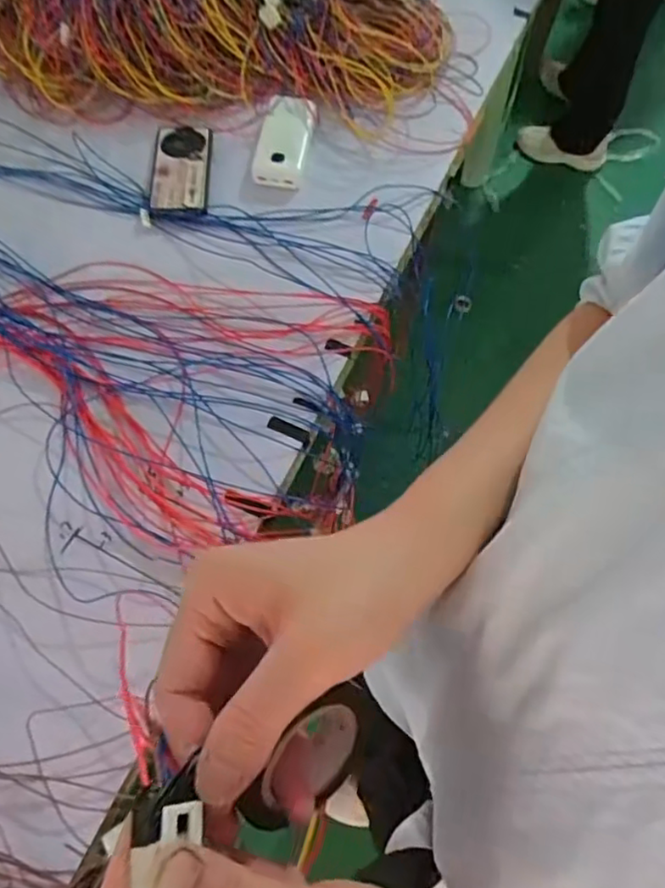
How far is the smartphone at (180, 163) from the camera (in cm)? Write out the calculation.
Opposite edges: (182, 126), (182, 210)
Physical size across the view ≈ 11.4 cm
Size in pixels = 210 - 126 = 84 px
Focal length ≈ 620 px
Depth = focal length * physical size / size in pixels = 620 * 11.4 / 84 = 84.1 cm
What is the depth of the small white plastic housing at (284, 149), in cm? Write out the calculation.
Opposite edges: (294, 97), (272, 187)
Physical size across the view ≈ 12.8 cm
Size in pixels = sqrt((294 - 272)^2 + (187 - 97)^2) = 93 px
Depth = focal length * physical size / size in pixels = 620 * 12.8 / 93 = 85.3 cm
